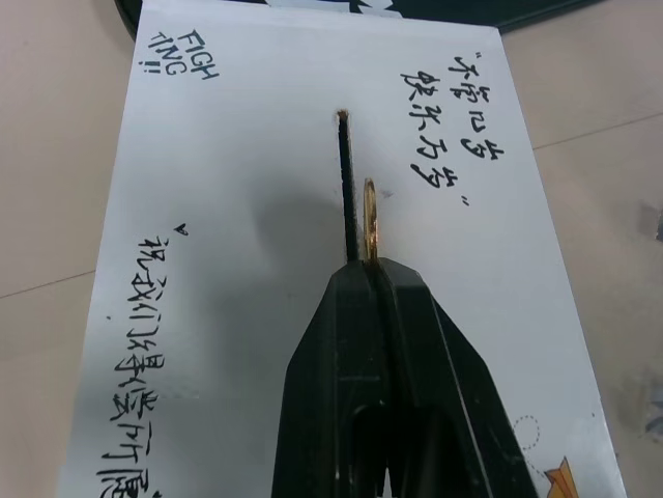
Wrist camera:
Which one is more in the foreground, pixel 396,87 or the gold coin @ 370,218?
gold coin @ 370,218
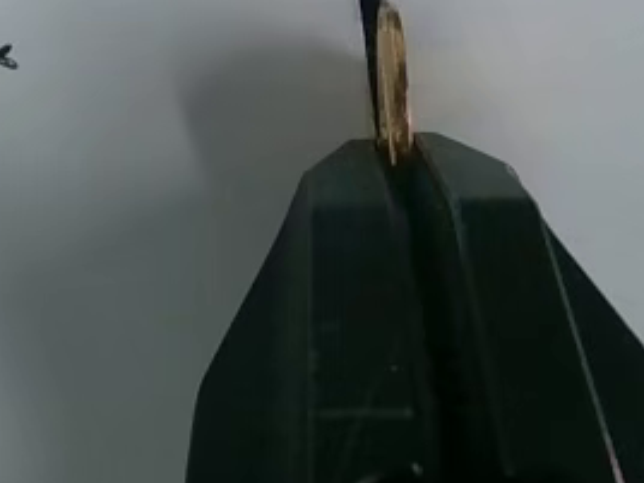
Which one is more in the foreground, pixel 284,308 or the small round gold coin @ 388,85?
pixel 284,308
